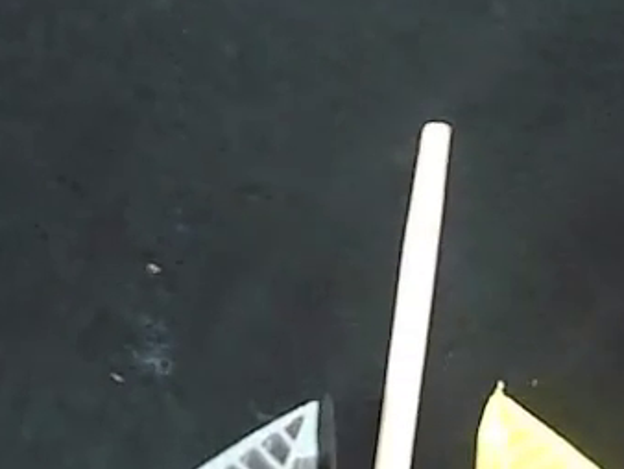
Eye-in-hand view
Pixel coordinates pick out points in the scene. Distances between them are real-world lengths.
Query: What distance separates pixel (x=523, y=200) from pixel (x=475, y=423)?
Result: roughly 3.9 cm
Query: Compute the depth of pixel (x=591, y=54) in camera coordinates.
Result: It's 14.8 cm away.
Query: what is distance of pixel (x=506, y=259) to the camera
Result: Roughly 14.3 cm.
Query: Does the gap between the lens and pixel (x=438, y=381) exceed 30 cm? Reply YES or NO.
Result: NO
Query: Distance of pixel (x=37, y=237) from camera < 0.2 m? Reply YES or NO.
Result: YES
